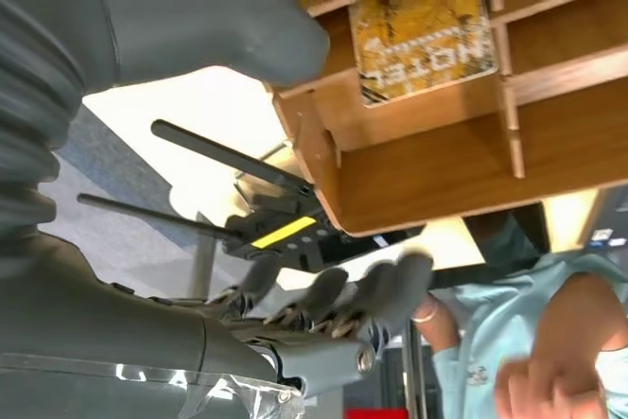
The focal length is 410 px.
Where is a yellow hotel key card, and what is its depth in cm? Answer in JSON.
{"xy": [415, 43], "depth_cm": 16.5}
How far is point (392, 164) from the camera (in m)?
0.244
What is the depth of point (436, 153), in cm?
23.4
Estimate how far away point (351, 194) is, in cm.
24.4
